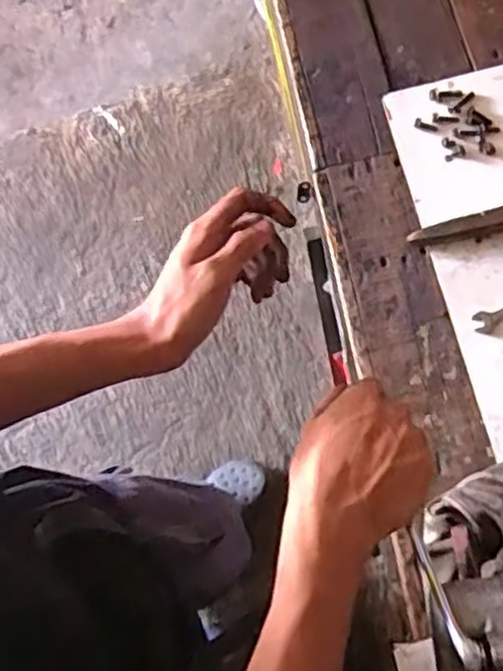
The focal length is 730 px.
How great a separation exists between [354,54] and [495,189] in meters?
0.244

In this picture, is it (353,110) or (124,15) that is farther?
(124,15)

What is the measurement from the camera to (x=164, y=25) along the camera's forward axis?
1748 mm

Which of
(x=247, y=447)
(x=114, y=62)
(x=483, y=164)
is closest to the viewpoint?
(x=483, y=164)

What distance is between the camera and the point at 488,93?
0.772 metres

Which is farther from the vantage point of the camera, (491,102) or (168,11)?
(168,11)

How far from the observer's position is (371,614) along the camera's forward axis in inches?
51.41

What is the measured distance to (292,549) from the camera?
0.448 metres

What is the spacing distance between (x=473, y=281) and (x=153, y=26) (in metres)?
1.342

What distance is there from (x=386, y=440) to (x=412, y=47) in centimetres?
53.6

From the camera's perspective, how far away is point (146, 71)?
1691 mm

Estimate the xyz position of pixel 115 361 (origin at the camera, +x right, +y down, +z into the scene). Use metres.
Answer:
(-0.087, 0.015, 0.491)

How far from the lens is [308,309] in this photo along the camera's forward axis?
1423 millimetres

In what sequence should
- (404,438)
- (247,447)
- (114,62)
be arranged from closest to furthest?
(404,438) < (247,447) < (114,62)

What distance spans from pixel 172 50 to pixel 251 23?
0.208m

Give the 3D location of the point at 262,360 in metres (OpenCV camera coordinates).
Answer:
(0.024, 0.044, 1.423)

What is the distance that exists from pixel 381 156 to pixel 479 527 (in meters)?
0.387

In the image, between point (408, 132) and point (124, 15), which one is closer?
point (408, 132)

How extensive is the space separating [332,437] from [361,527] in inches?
2.18

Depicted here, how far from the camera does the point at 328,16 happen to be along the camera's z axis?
849mm

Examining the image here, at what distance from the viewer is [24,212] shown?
1.567 m

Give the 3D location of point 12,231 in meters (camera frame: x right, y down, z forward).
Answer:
(-0.494, -0.220, 1.550)

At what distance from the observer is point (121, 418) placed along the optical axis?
145.0 cm
